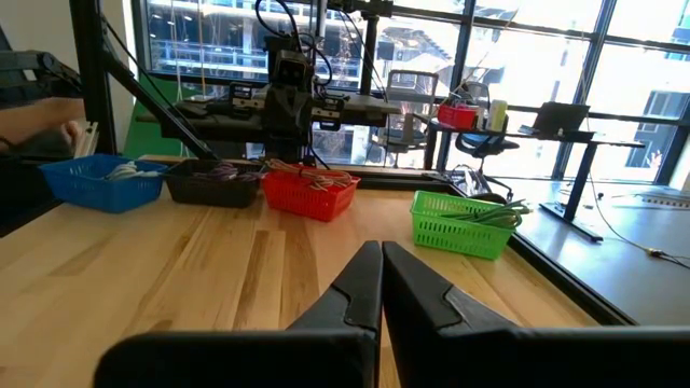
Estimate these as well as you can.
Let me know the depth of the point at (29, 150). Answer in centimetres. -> 70.6 centimetres.
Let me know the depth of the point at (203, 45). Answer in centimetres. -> 311.9 centimetres.
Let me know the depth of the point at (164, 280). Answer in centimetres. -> 40.0 centimetres.
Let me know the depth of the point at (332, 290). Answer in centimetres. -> 7.2 centimetres.
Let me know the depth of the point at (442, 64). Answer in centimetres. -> 356.7 centimetres.
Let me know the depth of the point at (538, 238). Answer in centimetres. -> 267.9 centimetres.
